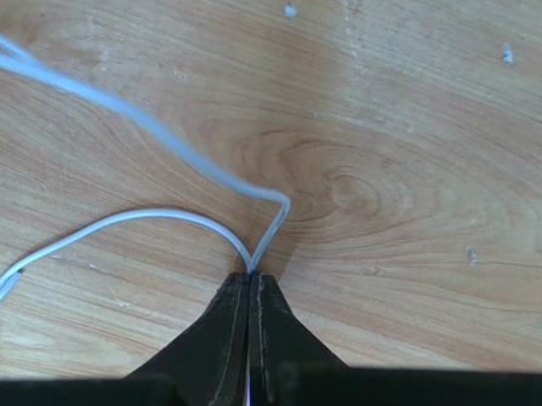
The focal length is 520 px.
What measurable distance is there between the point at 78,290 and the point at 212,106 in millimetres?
72

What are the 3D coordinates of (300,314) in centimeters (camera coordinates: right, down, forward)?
(0.9, 3.4, 15.8)

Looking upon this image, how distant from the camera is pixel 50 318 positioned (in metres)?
0.159

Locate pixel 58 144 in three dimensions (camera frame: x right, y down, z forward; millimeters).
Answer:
(-53, -14, 128)

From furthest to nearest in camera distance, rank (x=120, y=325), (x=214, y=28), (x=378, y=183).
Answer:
(x=120, y=325) → (x=378, y=183) → (x=214, y=28)

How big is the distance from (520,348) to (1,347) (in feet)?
0.550

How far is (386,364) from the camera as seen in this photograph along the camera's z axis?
175mm

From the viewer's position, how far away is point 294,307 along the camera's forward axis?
0.513ft

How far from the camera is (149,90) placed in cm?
12.1

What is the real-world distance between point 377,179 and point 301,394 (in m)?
0.104

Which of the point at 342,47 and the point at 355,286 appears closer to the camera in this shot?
the point at 342,47

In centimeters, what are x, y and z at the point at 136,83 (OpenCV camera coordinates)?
(-3.1, -2.8, 12.0)

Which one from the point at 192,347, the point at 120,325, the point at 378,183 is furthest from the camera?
the point at 120,325

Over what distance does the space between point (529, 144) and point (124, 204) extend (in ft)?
0.336

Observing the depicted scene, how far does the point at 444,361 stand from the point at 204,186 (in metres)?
0.098

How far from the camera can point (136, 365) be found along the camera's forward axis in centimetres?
17.0

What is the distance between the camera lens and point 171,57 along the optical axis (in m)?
0.117

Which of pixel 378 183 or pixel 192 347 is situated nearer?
pixel 192 347

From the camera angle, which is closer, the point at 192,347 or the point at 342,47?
the point at 192,347

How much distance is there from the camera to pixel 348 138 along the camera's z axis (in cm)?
12.8

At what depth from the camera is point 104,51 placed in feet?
0.382

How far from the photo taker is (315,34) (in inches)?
4.53

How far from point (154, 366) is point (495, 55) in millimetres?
96
